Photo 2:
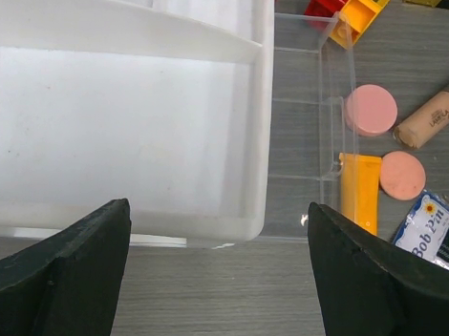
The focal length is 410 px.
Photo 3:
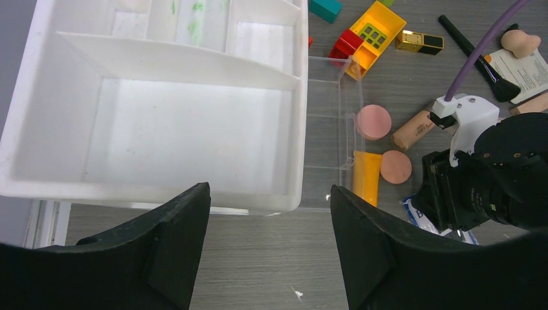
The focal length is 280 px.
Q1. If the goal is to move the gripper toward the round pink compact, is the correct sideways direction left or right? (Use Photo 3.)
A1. right

